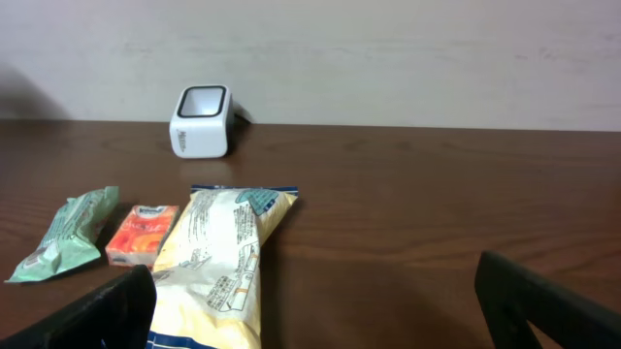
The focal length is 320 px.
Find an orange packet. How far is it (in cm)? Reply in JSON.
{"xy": [146, 227], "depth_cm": 32.1}
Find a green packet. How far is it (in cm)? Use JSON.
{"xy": [68, 250], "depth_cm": 29.7}
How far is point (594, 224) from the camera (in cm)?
35.2
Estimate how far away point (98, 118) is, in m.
0.644
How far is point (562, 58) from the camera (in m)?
0.501
